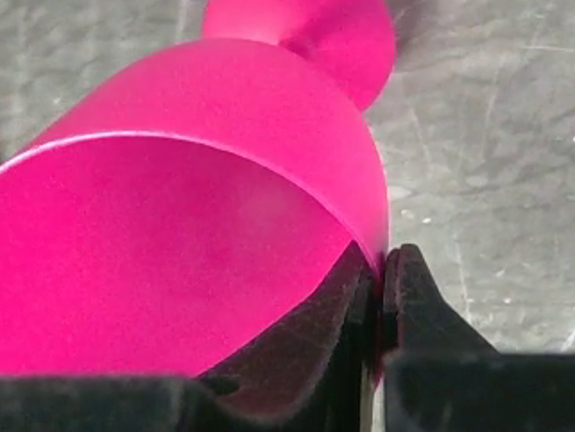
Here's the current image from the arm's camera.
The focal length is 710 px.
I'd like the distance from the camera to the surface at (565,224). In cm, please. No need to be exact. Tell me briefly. Around 31 centimeters.
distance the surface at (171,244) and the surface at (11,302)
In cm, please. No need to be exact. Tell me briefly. Somewhere around 4 centimeters.
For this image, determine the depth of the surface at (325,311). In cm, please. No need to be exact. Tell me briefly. Maybe 10 centimeters.
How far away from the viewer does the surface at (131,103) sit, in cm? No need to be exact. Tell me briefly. The camera is 13 centimeters from the surface at (131,103).
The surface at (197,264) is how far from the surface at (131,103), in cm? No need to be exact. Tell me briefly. It comes to 7 centimeters.
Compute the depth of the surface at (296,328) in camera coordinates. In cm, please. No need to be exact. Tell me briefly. Roughly 10 centimeters.
